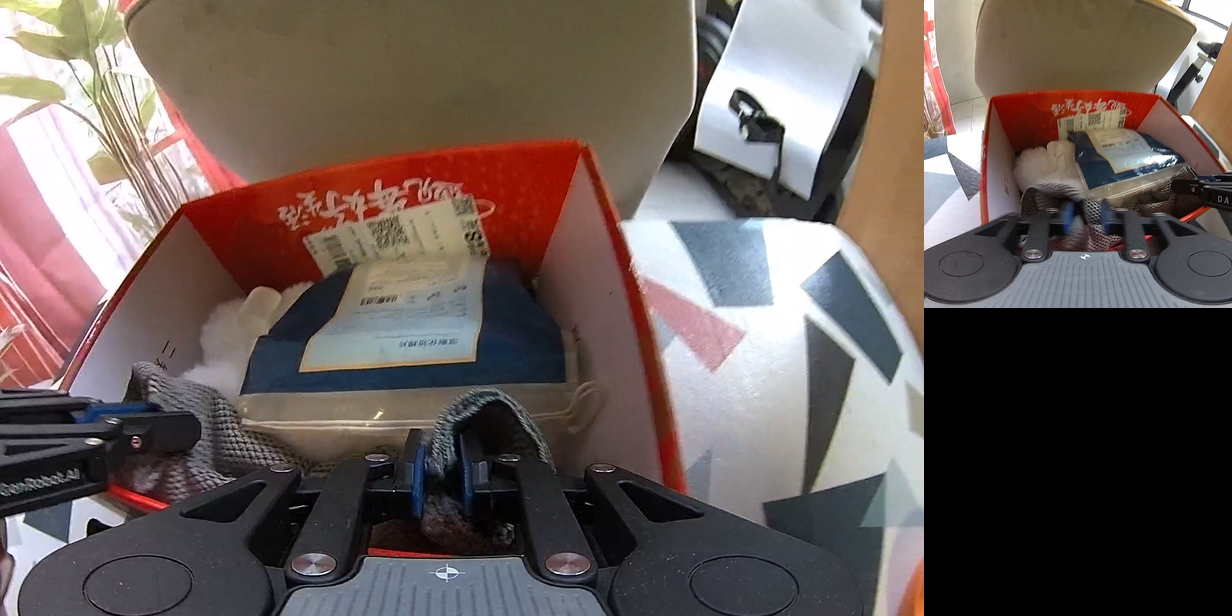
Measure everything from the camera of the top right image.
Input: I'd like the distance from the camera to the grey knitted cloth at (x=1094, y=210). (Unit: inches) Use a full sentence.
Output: From the viewpoint of this photo, the grey knitted cloth at (x=1094, y=210) is 5.9 inches away.
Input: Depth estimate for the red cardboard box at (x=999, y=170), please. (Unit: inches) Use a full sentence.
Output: The estimated depth of the red cardboard box at (x=999, y=170) from the camera is 7.5 inches.
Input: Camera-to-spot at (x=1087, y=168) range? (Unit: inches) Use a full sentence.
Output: The spot at (x=1087, y=168) appears at a camera distance of 8.9 inches.
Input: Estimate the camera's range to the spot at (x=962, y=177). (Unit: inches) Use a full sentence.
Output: Judging by eye, the spot at (x=962, y=177) is 10.9 inches from the camera.
